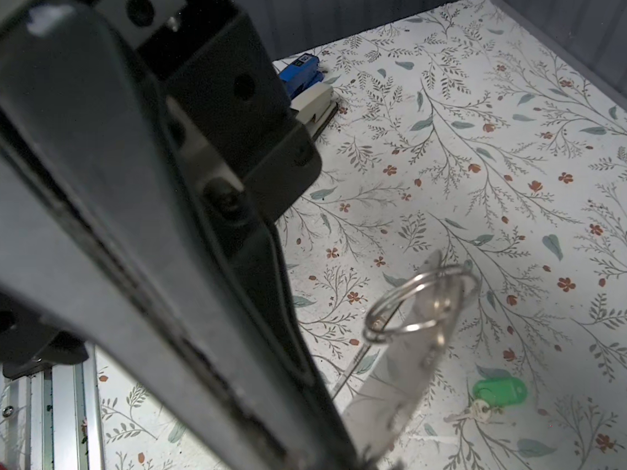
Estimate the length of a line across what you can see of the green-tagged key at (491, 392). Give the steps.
Physical size ≈ 5.0 cm
Edge pixels: (472, 394), (526, 390)
Size in pixels = √((526 − 472)² + (394 − 390)²) = 54 px
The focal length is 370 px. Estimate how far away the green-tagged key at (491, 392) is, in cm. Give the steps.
Depth = focal length × physical size / size in pixels = 370 × 5.0 / 54 = 34.3 cm
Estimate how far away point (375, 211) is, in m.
0.44
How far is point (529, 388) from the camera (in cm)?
33.8
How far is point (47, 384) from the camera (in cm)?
36.5
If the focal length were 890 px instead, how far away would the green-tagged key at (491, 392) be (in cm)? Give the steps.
Depth = focal length × physical size / size in pixels = 890 × 5.0 / 54 = 82.4 cm
